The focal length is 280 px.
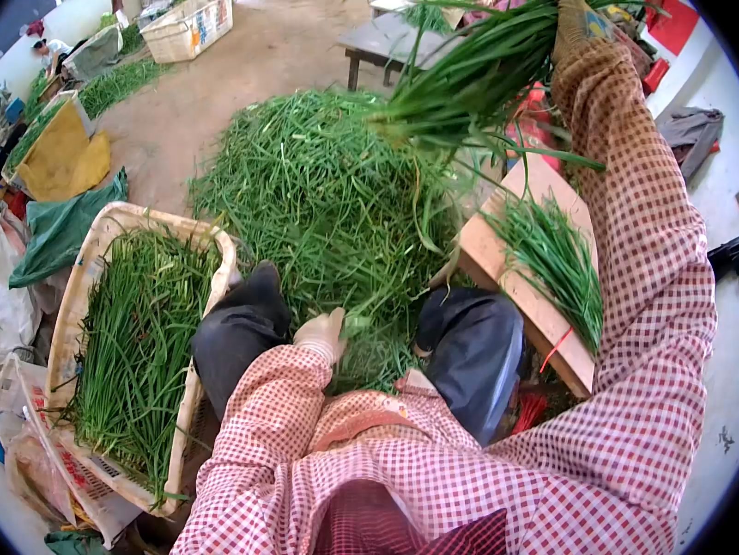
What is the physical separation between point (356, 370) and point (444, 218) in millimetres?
623

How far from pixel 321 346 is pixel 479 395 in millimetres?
280

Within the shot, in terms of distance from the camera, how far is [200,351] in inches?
14.53

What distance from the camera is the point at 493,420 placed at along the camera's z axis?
0.418 meters

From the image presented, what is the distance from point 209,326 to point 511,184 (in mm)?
740

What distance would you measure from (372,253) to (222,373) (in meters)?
0.542

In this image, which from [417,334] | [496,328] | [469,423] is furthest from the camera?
[417,334]

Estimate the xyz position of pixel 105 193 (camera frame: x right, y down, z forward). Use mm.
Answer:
(-1132, -362, 779)

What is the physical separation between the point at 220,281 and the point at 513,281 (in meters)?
0.592

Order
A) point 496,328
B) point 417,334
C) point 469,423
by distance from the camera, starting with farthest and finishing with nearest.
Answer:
point 417,334
point 496,328
point 469,423

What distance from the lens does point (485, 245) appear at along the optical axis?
551 millimetres

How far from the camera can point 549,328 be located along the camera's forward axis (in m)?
0.515

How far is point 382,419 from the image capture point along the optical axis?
1.162 feet

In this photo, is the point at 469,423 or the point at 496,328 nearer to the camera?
the point at 469,423

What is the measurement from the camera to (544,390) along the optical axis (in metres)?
0.836

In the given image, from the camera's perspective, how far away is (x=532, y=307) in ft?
1.721

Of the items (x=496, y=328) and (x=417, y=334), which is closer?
(x=496, y=328)

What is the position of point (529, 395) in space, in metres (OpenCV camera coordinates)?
(0.571, 0.417, 0.825)

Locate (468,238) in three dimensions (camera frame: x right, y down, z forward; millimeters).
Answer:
(205, -80, 560)

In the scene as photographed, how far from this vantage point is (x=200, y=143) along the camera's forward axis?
3.244 feet

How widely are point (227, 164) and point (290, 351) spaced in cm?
88.8

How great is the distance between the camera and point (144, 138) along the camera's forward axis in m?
0.978
